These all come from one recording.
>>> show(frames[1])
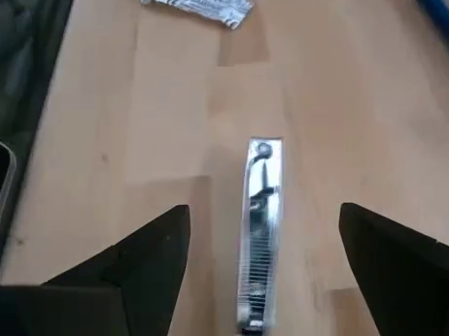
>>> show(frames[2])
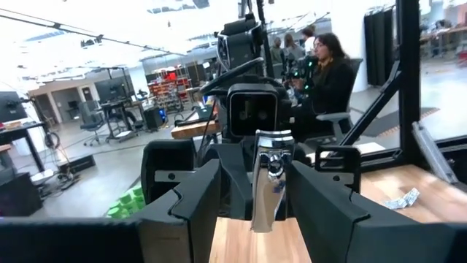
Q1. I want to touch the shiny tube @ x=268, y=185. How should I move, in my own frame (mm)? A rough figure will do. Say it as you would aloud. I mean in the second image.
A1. six millimetres to the right, then seven millimetres down, then two millimetres forward

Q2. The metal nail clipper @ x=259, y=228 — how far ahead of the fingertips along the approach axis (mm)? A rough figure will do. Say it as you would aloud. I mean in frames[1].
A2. fourteen millimetres

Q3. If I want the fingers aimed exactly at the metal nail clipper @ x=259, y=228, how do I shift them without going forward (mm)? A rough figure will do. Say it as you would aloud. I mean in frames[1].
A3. three millimetres to the left, then fifteen millimetres down

